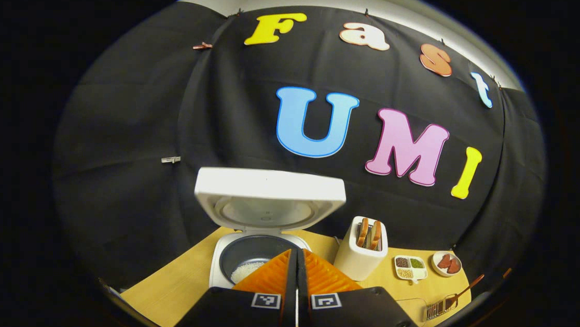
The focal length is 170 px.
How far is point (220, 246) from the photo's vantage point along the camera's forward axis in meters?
0.308

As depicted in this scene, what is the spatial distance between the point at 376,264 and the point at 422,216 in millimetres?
387

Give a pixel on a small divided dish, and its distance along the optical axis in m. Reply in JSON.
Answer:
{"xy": [411, 266], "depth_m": 0.372}

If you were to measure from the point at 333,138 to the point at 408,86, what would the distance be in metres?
0.419

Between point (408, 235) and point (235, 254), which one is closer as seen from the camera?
point (235, 254)

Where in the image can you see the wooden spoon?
(467, 287)

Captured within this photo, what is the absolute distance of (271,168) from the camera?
0.659 metres

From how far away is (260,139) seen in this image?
2.160ft

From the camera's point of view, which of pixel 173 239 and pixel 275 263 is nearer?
pixel 275 263

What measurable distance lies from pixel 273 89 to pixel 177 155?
0.576 metres

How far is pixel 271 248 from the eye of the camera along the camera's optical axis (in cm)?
37.3

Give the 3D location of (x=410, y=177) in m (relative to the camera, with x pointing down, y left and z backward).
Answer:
(0.050, -0.467, -0.519)

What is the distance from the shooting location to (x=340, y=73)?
0.554 m

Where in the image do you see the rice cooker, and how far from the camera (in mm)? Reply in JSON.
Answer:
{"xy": [265, 229], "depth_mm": 363}

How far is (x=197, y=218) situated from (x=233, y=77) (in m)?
0.823

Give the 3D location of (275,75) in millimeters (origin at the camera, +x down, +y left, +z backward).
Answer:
(-425, 65, -614)

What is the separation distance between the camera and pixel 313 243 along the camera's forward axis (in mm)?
551

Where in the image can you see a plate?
(447, 263)

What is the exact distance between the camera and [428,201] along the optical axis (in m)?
0.500

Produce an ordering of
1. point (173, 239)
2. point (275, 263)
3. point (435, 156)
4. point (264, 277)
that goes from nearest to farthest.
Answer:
point (264, 277)
point (275, 263)
point (435, 156)
point (173, 239)

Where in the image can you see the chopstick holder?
(439, 310)

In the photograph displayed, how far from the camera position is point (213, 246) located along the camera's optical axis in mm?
449

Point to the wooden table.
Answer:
(174, 291)
